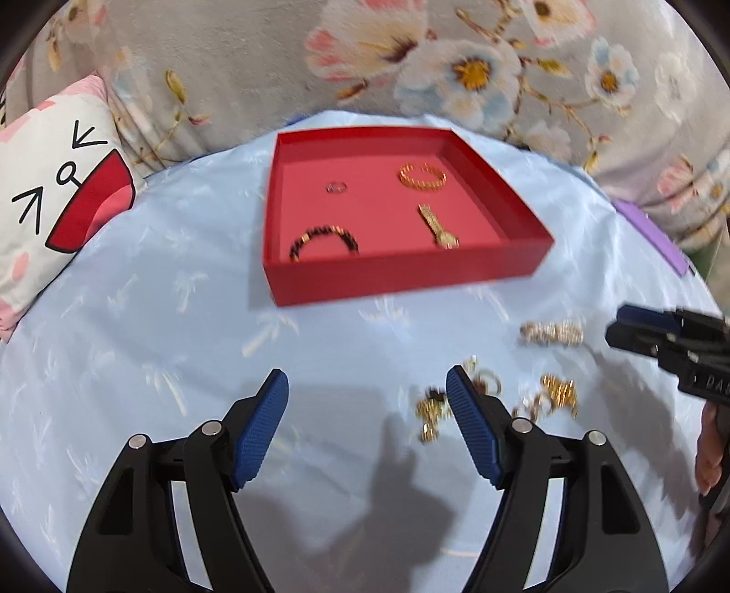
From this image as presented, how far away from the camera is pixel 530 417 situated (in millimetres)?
148

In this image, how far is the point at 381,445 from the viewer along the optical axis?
13.9 cm

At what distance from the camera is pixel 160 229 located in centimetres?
26.6

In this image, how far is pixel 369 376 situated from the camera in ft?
0.559

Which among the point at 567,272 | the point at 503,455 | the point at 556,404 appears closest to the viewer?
the point at 503,455

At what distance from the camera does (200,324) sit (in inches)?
7.46

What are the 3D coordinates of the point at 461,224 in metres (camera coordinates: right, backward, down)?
(0.102, -0.281, -0.077)

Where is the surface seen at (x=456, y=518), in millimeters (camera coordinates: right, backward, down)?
(48, -108, 118)

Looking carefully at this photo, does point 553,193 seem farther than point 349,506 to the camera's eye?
Yes

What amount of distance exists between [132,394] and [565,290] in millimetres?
387

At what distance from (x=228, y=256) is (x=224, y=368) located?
121 millimetres

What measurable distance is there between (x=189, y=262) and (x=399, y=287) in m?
0.203

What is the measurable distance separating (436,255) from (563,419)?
150 mm

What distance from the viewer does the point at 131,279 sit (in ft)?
0.717

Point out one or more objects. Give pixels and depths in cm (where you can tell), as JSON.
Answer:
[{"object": "pearl bracelet", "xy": [551, 332]}, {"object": "red tray", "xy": [401, 278], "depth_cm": 20.4}, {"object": "floral blanket", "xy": [410, 59], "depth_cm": 30.7}]

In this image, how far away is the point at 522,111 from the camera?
0.370 metres

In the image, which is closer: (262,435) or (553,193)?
(262,435)

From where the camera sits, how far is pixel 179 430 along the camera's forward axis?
5.12 inches
